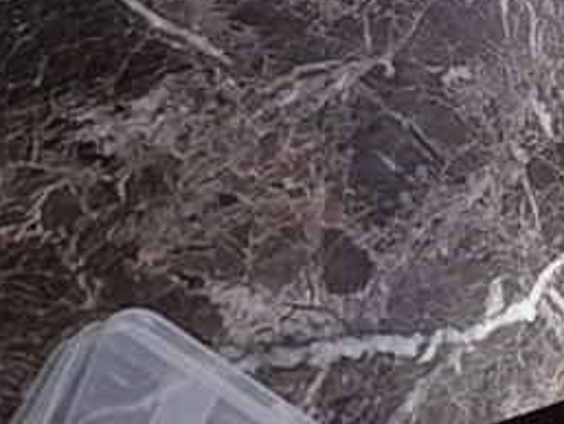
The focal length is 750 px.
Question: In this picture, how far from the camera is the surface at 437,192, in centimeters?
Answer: Somewhere near 20.9 centimeters.

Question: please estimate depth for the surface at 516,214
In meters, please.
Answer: That's 0.231 meters.

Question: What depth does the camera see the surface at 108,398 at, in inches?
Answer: It's 5.3 inches away.

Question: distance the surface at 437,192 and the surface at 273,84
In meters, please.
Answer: My estimate is 0.059 meters.

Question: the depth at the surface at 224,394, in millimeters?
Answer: Close to 147 millimeters.

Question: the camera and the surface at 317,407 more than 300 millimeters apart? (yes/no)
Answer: no

